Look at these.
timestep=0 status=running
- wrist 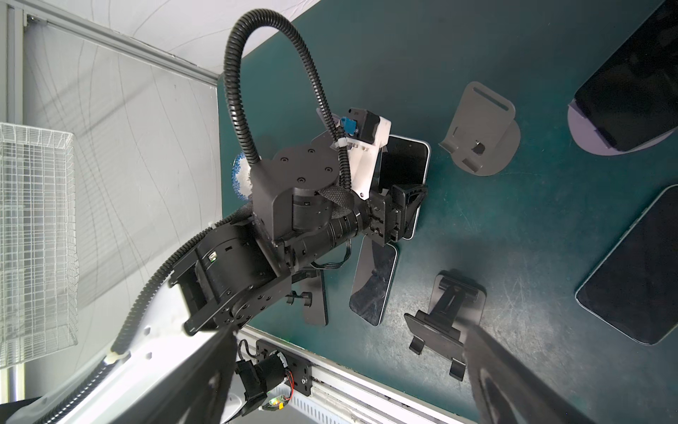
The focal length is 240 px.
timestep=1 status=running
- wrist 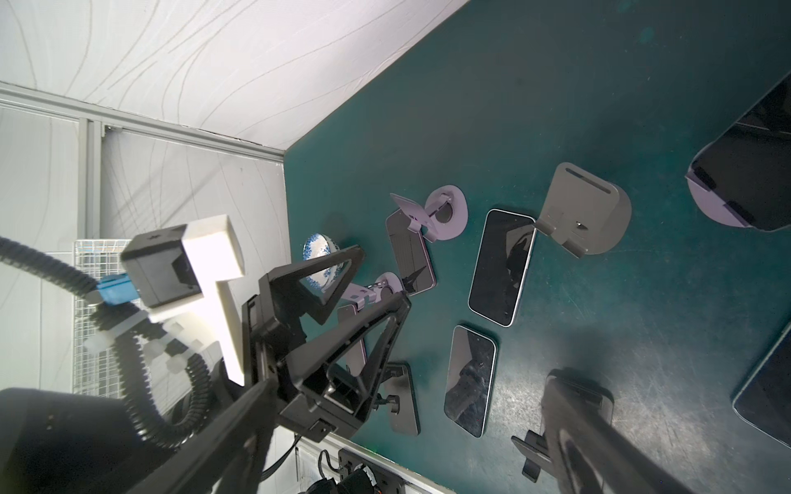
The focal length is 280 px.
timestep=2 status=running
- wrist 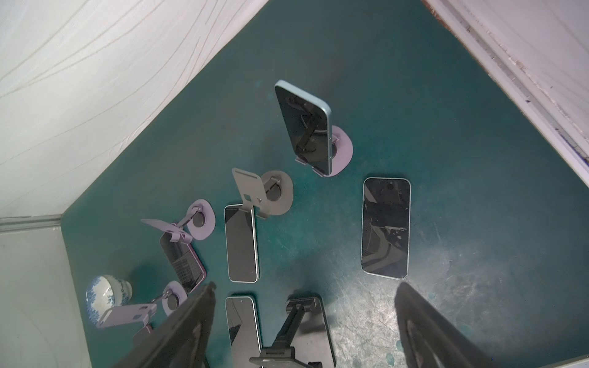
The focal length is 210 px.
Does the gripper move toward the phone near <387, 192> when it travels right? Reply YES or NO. YES.
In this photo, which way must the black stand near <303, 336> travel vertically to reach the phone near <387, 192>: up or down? up
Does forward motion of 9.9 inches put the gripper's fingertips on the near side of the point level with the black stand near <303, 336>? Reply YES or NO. NO.
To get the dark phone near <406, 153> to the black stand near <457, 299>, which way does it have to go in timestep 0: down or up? down
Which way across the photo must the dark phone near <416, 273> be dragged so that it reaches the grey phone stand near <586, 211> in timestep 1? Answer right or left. right
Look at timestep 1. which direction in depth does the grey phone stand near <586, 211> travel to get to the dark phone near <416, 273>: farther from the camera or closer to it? farther
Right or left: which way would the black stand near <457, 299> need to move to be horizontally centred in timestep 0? left
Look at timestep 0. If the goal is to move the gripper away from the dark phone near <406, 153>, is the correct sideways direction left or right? left
